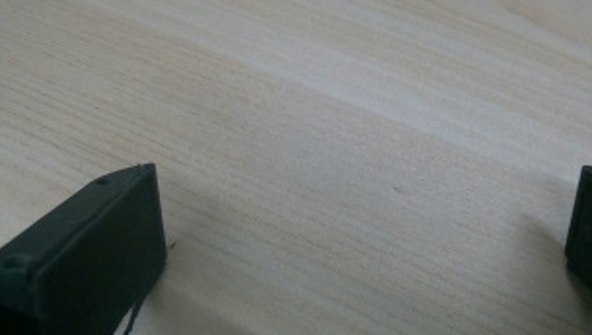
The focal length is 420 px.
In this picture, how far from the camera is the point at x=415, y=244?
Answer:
0.10 meters
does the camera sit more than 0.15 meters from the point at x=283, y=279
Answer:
no
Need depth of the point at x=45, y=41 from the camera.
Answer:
0.13 meters
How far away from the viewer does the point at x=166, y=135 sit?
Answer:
0.12 meters
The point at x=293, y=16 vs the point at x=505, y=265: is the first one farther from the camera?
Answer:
yes
